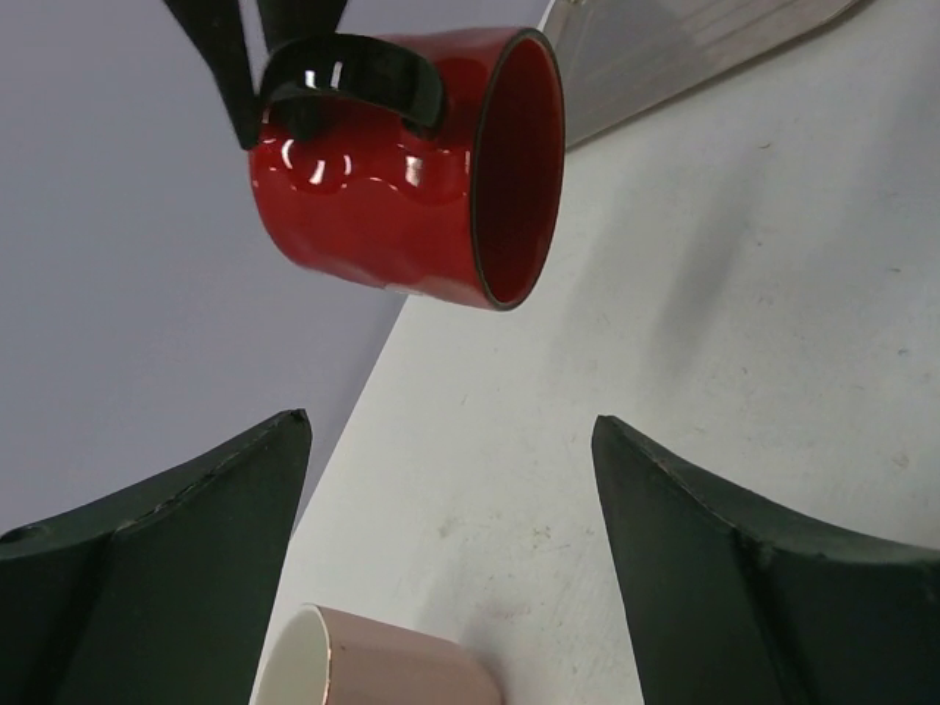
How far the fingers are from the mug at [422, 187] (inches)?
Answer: approximately 2.6in
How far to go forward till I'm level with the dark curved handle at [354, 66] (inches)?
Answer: approximately 2.2in
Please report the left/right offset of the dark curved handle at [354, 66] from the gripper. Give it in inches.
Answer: 0.9in left
